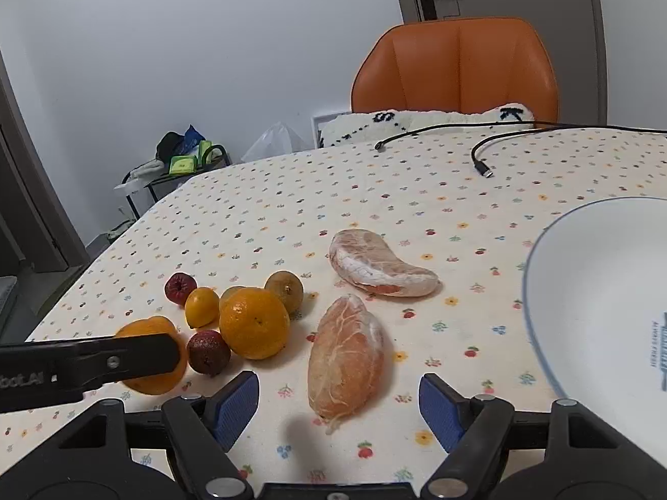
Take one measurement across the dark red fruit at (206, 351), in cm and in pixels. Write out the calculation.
Actual size ~ 2.6 cm
Edges: (194, 334), (221, 372)
Size in pixels = sqrt((221 - 194)**2 + (372 - 334)**2) = 47 px
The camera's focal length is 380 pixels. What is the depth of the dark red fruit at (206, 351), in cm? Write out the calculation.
Distance from the camera = focal length * actual size / size in pixels = 380 * 2.6 / 47 = 21.0 cm
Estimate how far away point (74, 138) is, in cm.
192.0
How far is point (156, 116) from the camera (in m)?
1.763
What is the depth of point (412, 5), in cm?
121.4
